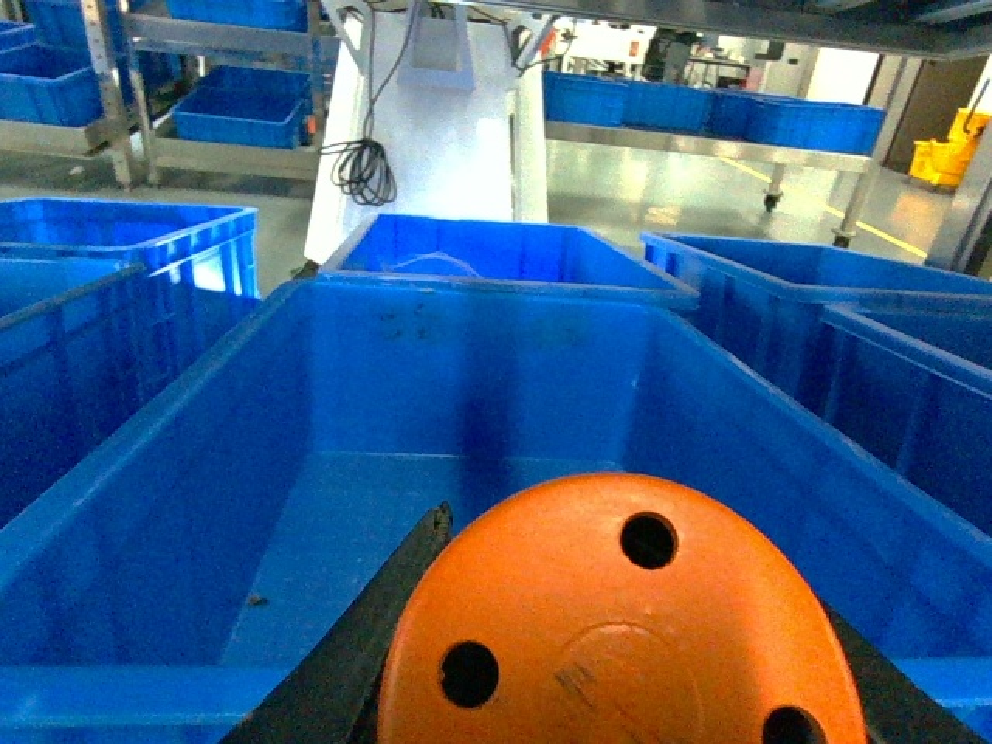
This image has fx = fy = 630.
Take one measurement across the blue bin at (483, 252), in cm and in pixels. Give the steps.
Actual span ~ 35.4 cm
Edge pixels: (349, 237), (664, 273)
Apparent span = sqrt((664 - 349)**2 + (273 - 237)**2) = 317 px
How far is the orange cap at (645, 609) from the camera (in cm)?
6.5
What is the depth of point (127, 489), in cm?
22.7
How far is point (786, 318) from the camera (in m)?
0.62
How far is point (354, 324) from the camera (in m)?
0.52
